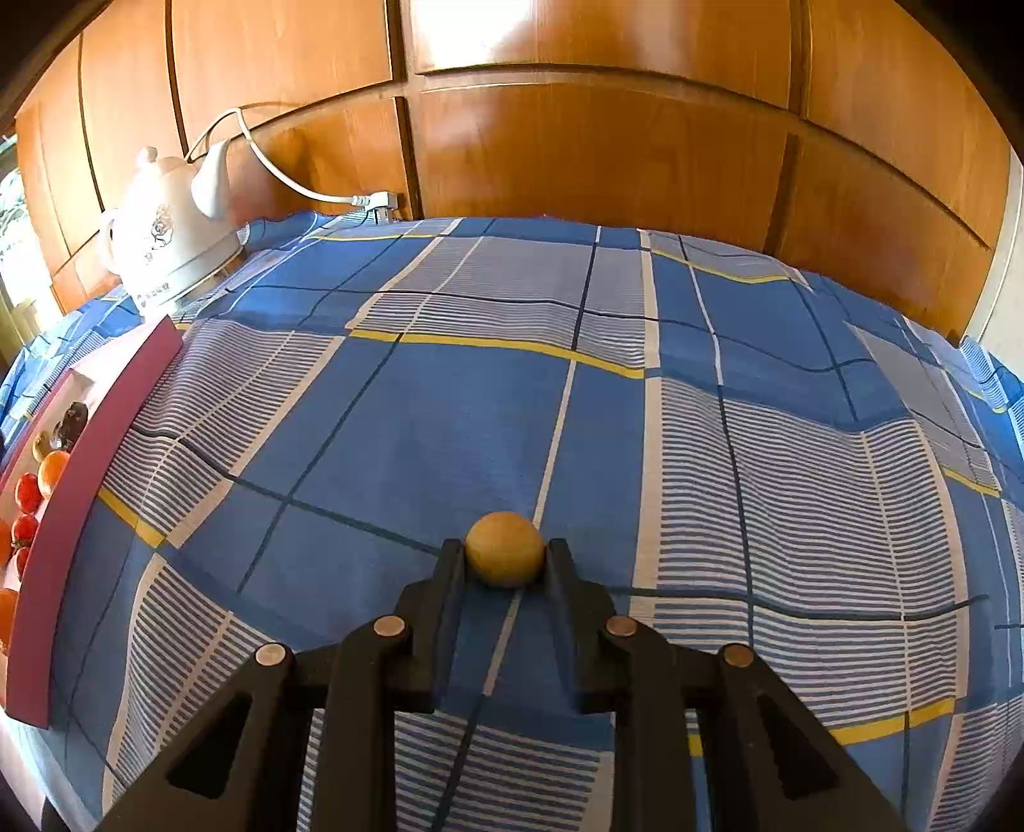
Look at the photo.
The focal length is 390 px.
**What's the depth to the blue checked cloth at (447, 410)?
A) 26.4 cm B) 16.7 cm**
B)

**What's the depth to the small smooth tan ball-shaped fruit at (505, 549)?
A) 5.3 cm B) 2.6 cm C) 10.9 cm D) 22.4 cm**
C)

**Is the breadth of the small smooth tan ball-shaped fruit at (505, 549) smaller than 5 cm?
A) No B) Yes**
B)

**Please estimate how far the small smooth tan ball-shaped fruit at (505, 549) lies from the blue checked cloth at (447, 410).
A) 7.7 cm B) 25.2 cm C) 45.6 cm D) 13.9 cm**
A)

